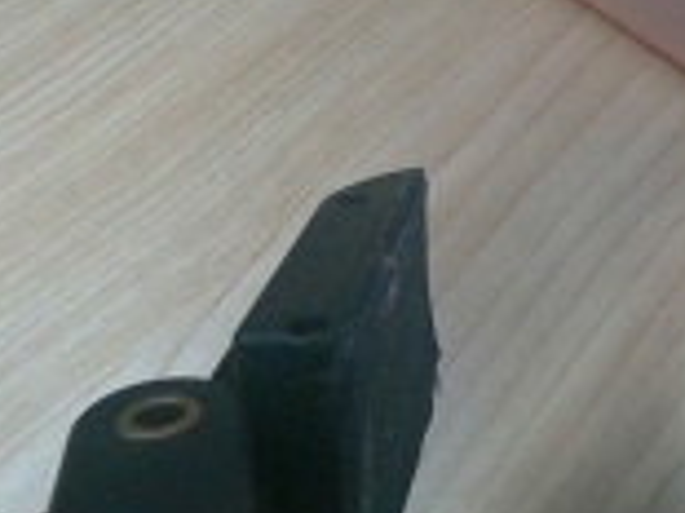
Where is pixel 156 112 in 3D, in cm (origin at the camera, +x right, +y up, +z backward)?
(-3.2, 2.6, -18.2)

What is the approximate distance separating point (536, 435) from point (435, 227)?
3.9 cm

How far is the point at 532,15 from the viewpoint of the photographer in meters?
0.175

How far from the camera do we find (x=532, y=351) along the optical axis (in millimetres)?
147

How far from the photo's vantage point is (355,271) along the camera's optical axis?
0.087 meters

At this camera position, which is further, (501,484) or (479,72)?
(479,72)

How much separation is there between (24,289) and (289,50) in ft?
0.200

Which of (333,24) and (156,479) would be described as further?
(333,24)

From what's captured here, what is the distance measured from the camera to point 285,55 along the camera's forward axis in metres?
0.182

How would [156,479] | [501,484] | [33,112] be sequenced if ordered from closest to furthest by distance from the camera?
[156,479]
[501,484]
[33,112]

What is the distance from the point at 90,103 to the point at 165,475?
0.420ft

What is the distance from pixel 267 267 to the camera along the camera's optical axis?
6.43 inches

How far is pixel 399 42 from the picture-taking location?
17.9cm

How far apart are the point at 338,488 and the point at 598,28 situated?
11.9 cm

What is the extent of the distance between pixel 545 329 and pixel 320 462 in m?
0.076

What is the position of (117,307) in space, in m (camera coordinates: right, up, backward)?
(-0.035, -0.008, -0.166)

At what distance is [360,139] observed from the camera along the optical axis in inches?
6.72

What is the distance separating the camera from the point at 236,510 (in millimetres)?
66

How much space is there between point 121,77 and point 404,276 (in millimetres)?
108

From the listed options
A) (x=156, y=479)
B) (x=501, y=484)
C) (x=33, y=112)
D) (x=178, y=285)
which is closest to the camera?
(x=156, y=479)

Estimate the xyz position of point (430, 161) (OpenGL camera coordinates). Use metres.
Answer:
(0.016, 0.016, -0.166)

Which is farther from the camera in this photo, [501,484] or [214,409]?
[501,484]

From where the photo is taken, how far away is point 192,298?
0.538ft
